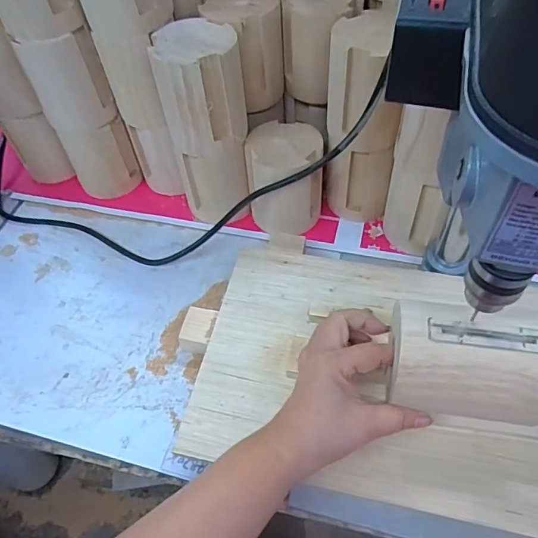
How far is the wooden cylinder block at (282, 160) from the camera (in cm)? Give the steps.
Edge pixels: (283, 123), (283, 233)
True size ~ 12.0 cm
Size in pixels = 233 - 123 = 110 px
Focal length ~ 470 px
Depth = focal length * true size / size in pixels = 470 * 12.0 / 110 = 51.3 cm
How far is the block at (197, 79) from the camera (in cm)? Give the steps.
Edge pixels: (169, 23), (204, 155)
True size ~ 13.0 cm
Size in pixels = sqrt((204 - 169)**2 + (155 - 23)**2) = 137 px
Depth = focal length * true size / size in pixels = 470 * 13.0 / 137 = 44.6 cm
